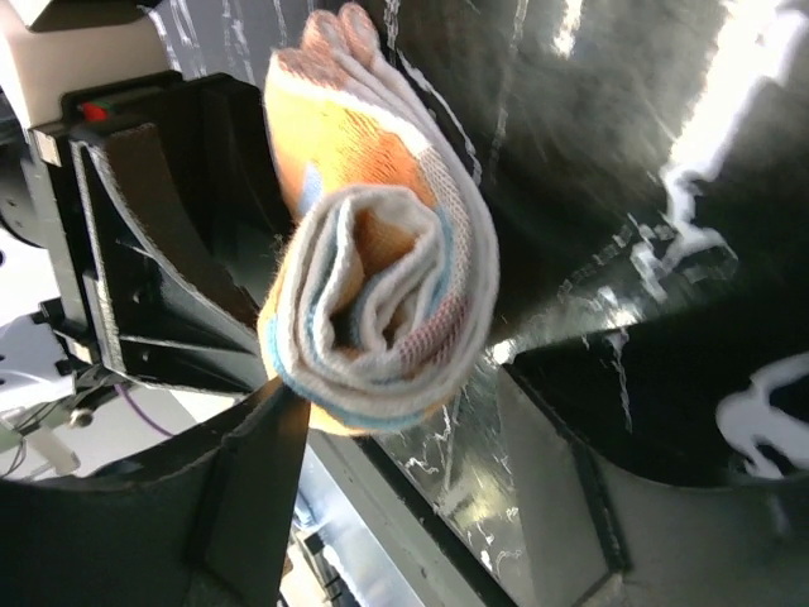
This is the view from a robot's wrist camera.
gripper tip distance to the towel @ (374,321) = 3.9cm
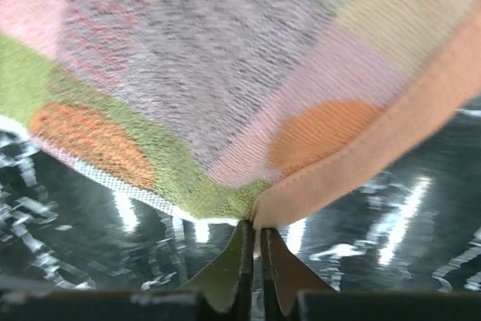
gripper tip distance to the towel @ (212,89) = 6.4cm
